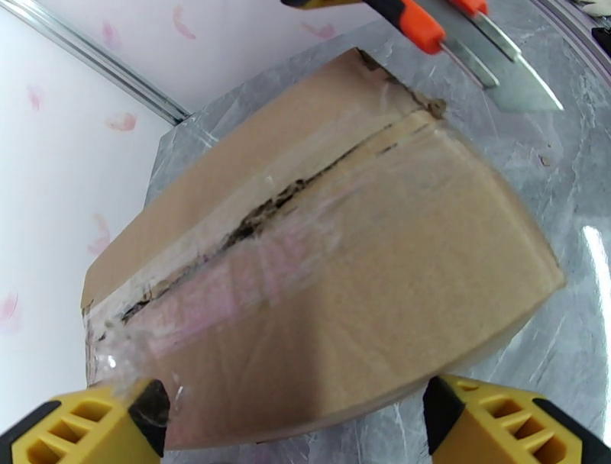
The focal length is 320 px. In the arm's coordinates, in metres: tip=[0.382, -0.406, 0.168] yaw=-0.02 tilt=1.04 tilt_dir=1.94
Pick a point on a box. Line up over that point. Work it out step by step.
Box: pixel (342, 253)
Spot straight below the gripper: (306, 396)
Offset right in the picture: about 0.017 m
Offset up in the picture: about 0.041 m
Picture right, in the arm's axes = (cos(yaw), sin(yaw)) = (cos(-0.02), sin(-0.02)) = (1.000, -0.020)
Picture up, in the arm's axes = (-sin(yaw), cos(yaw)) = (0.020, 1.000)
Move = offset right * picture right + offset up * picture up = 0.017 * (1.000, -0.020) + 0.041 * (0.020, 1.000) = (0.018, 0.041) m
Target = tip + move = (0.382, -0.406) + (0.018, 0.041) = (0.400, -0.365) m
Distance to move = sqrt(0.018^2 + 0.041^2) = 0.045 m
Lined up before moving (within 0.02 m)? 0.045 >= 0.02, so no
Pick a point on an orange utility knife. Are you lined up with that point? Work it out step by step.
Orange utility knife: pixel (457, 27)
Spot straight below the gripper: (306, 396)
Offset right in the picture: about 0.072 m
Offset up in the picture: about 0.087 m
Picture right, in the arm's axes = (cos(yaw), sin(yaw)) = (cos(-0.02), sin(-0.02)) = (1.000, -0.020)
Picture up, in the arm's axes = (-sin(yaw), cos(yaw)) = (0.020, 1.000)
Move = offset right * picture right + offset up * picture up = 0.072 * (1.000, -0.020) + 0.087 * (0.020, 1.000) = (0.074, 0.086) m
Target = tip + move = (0.382, -0.406) + (0.074, 0.086) = (0.456, -0.320) m
Distance to move = sqrt(0.074^2 + 0.086^2) = 0.113 m
Lined up (within 0.02 m)? 0.113 >= 0.02, so no
